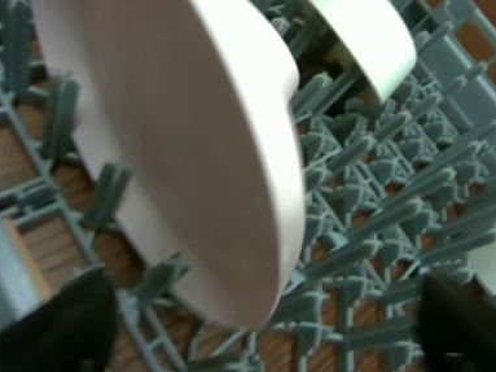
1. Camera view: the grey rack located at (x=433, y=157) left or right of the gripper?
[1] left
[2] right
2
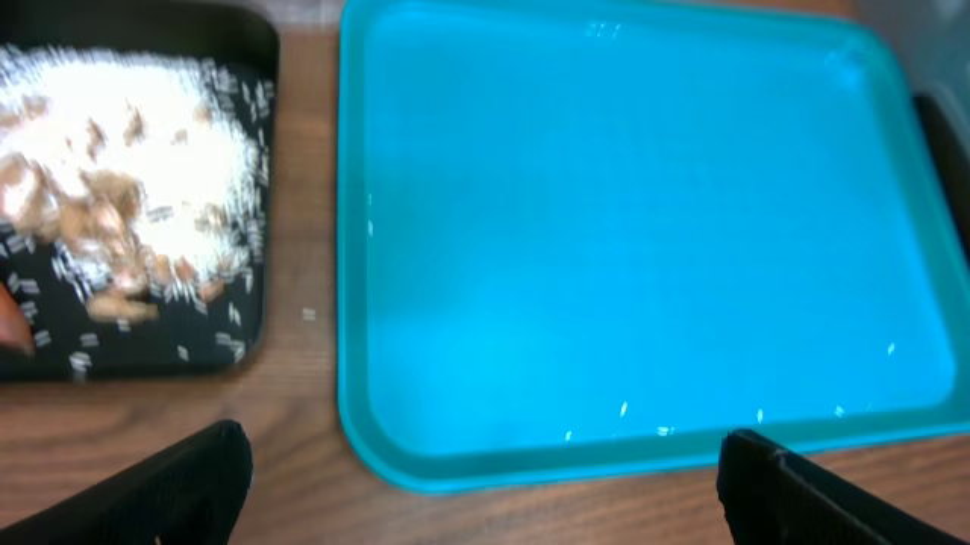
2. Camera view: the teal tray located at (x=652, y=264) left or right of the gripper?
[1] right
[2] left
1
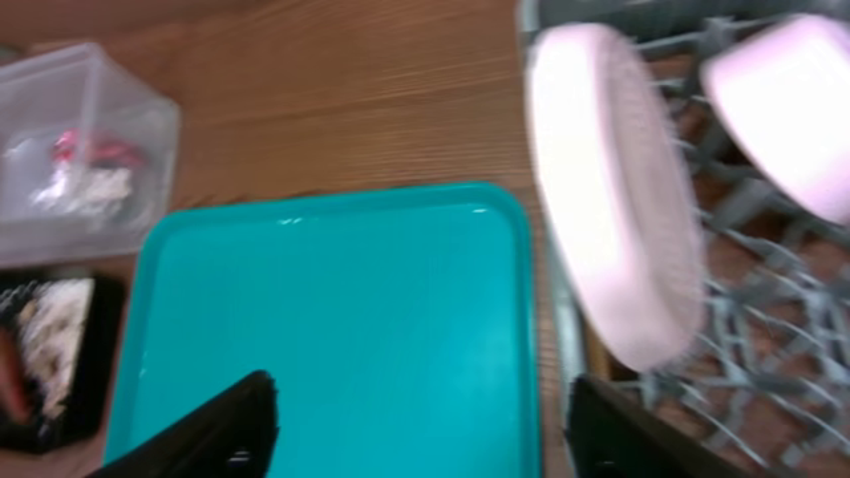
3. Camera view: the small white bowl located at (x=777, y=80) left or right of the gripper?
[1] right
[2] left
1
